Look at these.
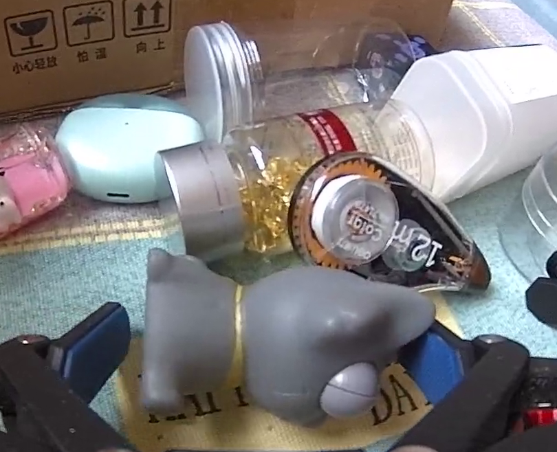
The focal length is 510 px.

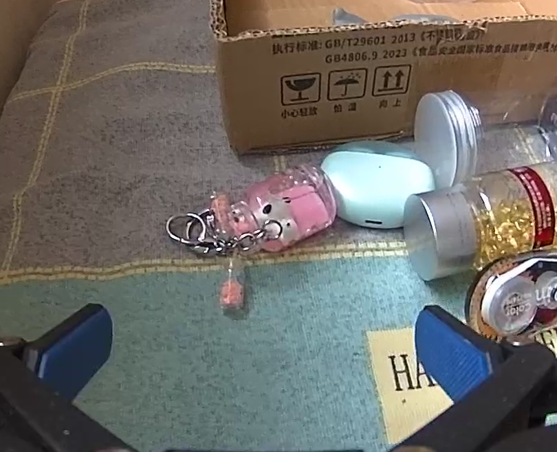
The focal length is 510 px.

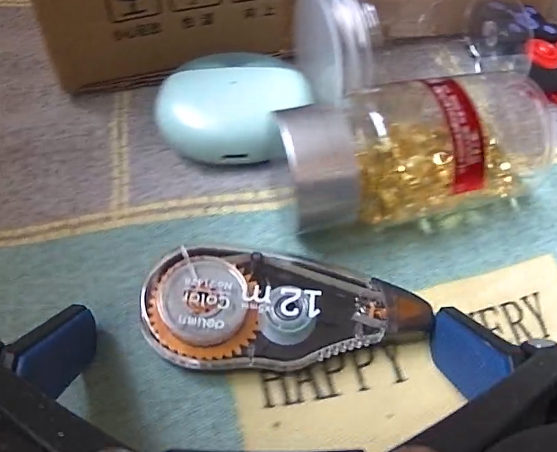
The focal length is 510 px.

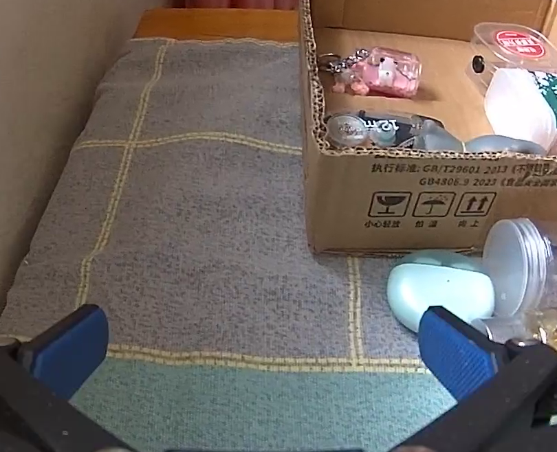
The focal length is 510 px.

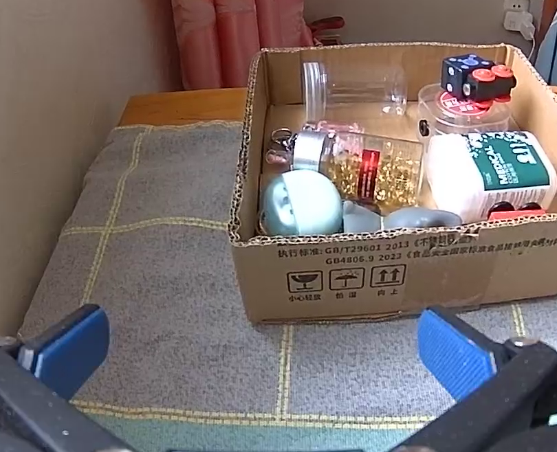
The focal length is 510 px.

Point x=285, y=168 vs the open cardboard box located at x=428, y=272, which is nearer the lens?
open cardboard box located at x=428, y=272
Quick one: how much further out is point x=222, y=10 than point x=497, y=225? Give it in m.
0.401
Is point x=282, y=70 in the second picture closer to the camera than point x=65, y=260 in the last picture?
Yes.
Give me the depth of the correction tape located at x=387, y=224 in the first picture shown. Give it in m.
0.153
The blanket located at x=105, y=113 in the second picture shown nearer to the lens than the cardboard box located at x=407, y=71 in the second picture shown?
No.
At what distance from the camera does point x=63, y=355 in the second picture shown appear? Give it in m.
0.106
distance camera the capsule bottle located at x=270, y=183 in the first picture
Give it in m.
0.152
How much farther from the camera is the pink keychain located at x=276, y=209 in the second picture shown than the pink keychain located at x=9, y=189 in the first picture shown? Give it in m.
0.070
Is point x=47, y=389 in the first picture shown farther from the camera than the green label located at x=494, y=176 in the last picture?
No.
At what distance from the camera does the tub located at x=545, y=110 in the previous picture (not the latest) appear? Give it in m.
0.285
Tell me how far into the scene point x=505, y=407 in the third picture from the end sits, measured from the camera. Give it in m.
0.074
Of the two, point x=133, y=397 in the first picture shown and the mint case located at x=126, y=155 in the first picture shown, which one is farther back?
mint case located at x=126, y=155 in the first picture shown
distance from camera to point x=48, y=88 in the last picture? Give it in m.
0.389
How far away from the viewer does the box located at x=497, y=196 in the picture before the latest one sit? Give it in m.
0.246
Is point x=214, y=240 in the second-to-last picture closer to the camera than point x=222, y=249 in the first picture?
No.
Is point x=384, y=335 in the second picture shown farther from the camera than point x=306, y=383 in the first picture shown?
Yes.
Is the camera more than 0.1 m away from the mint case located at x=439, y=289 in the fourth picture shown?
Yes.
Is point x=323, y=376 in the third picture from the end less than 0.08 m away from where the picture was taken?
No.
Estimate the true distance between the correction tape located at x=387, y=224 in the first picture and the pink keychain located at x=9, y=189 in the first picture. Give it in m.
0.123
